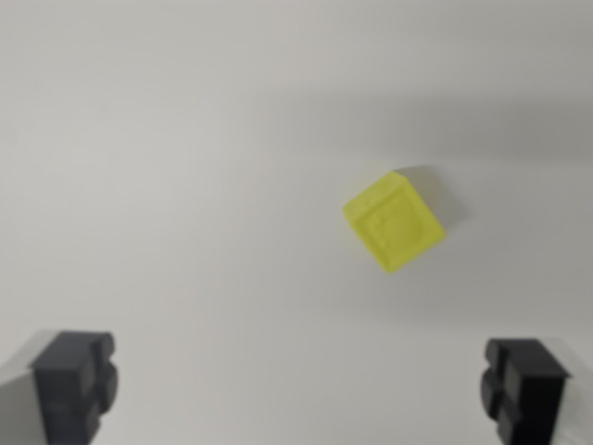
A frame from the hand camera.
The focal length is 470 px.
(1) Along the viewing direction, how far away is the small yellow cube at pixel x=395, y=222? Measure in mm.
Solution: 354 millimeters
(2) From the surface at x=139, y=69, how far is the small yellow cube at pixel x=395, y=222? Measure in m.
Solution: 0.236 meters
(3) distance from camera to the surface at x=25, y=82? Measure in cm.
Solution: 37.9 centimeters
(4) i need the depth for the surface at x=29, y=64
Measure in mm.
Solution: 376 millimeters
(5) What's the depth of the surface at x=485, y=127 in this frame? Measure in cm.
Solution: 38.5 centimeters
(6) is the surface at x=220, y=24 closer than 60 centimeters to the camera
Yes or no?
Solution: yes
